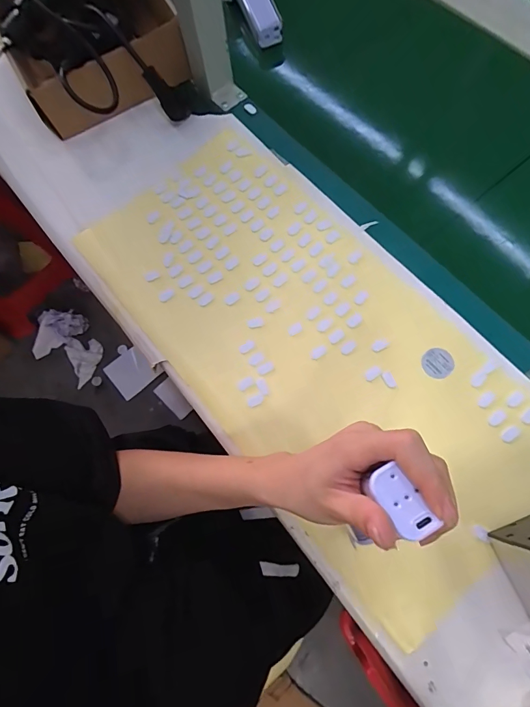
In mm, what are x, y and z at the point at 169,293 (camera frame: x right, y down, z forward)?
(-104, -65, 420)

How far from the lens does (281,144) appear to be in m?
0.544

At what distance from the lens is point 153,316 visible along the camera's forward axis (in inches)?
16.56

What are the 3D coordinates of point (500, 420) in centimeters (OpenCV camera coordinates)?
(21.6, 6.1, 35.5)

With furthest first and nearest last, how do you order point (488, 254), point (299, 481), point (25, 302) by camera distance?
1. point (25, 302)
2. point (488, 254)
3. point (299, 481)

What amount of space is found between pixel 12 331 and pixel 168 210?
44.66 inches

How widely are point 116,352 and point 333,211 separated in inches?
38.79

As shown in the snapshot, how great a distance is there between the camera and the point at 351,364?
384 millimetres

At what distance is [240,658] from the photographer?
1.366ft

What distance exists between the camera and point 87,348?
1.255 meters

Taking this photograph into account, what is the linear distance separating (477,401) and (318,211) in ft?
0.849

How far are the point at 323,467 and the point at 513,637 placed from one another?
23.1 cm

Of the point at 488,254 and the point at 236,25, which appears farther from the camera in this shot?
the point at 236,25

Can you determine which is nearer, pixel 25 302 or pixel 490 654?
pixel 490 654

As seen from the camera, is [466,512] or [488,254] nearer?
[466,512]

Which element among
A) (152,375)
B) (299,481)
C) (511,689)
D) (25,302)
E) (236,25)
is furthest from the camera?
(25,302)

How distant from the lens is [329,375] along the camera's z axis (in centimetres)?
38.2

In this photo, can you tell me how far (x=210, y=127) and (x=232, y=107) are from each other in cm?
4.3

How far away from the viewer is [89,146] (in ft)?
1.701

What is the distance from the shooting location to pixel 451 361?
0.375m

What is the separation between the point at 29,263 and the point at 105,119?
3.749 feet

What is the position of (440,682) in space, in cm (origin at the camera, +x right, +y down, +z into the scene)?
(14.0, 26.2, 30.8)

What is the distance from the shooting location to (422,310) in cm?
39.3
